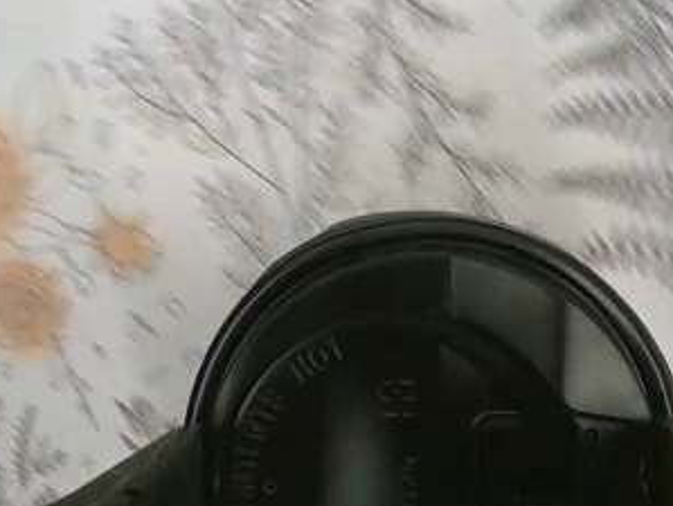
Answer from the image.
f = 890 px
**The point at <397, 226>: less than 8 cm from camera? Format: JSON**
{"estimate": false}

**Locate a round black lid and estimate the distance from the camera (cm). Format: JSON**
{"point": [397, 437], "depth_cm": 14.6}

